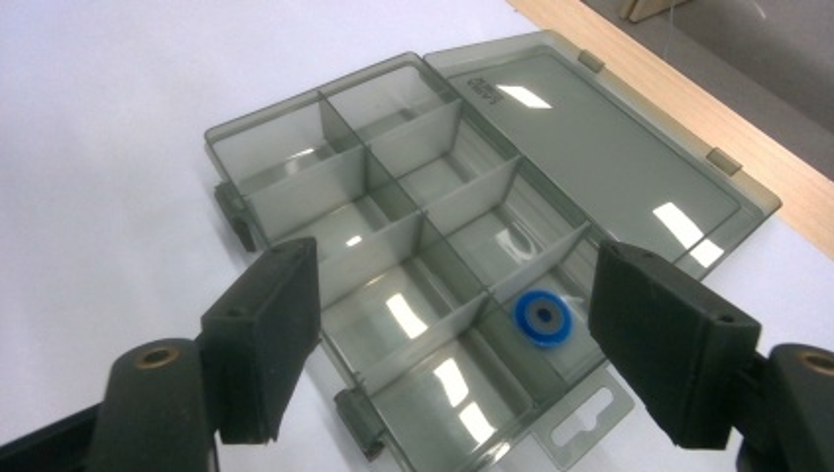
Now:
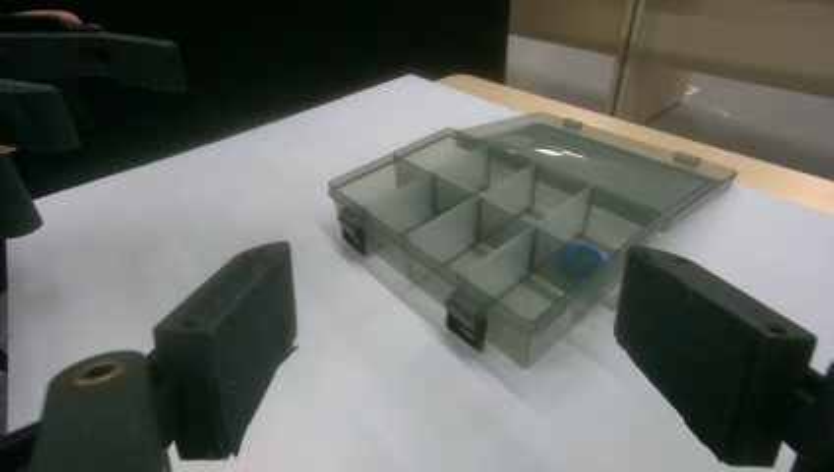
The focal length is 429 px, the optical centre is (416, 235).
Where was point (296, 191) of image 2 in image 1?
[180, 105]
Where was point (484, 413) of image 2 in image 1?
out of view
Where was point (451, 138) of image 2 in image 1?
[412, 68]
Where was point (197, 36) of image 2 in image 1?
out of view
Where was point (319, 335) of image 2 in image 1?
hidden
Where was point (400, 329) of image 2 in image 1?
hidden
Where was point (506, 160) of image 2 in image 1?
[483, 131]
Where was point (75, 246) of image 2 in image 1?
out of view
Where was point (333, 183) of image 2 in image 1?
[211, 134]
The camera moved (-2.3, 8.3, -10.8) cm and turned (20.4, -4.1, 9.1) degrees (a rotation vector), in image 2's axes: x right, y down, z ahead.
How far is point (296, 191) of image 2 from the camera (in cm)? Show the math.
Same point in image 1: (180, 105)
Lens distortion: small
With the camera's turn undone = (180, 105) rotated by (-20.4, 4.1, -9.1) degrees = (220, 297)
Disparity in y = 297 - 191 = 106 px
Pixels from centre = 297 - 235 = 62 px
Depth = (focal length * move down - pixels from centre * move ahead) / disparity = (429 * 8.3 - 62 * (-10.8)) / 106 = (3560.7 - (-669.6)) / 106 = 4230.3 / 106 = 39.9 cm
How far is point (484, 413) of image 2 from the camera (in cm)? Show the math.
Same point in image 1: out of view, so can't triangulate
Depth ~ 21.5 cm
